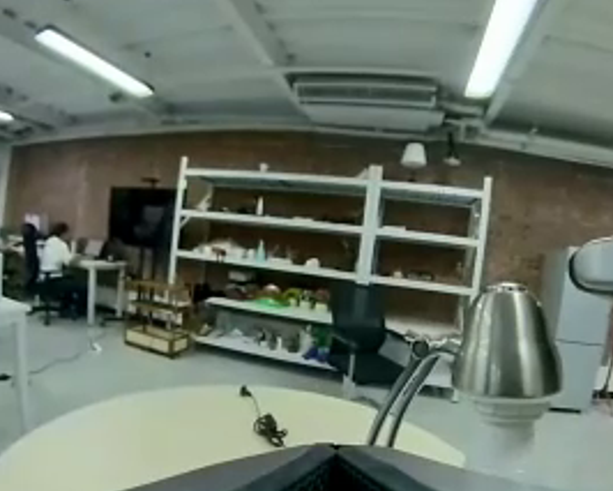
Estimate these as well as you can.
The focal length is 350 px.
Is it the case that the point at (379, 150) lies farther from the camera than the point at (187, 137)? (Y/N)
N
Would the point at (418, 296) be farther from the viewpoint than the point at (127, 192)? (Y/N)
N
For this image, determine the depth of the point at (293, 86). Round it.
around 10 ft
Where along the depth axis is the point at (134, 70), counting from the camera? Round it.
around 11 ft
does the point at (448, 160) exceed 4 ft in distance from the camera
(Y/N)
Y
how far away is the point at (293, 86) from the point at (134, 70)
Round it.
around 6 ft
